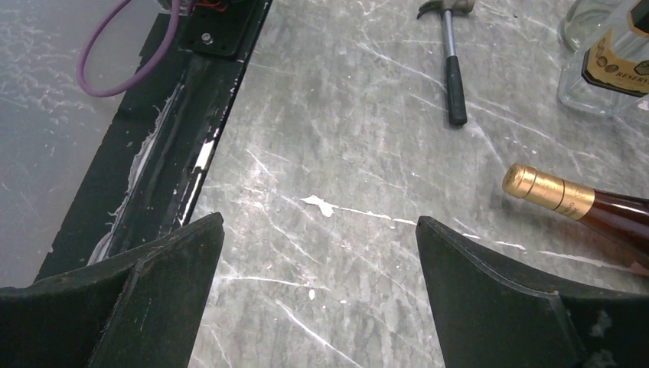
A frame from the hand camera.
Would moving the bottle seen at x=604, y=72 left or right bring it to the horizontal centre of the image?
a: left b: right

a

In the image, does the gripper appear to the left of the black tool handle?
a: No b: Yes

b

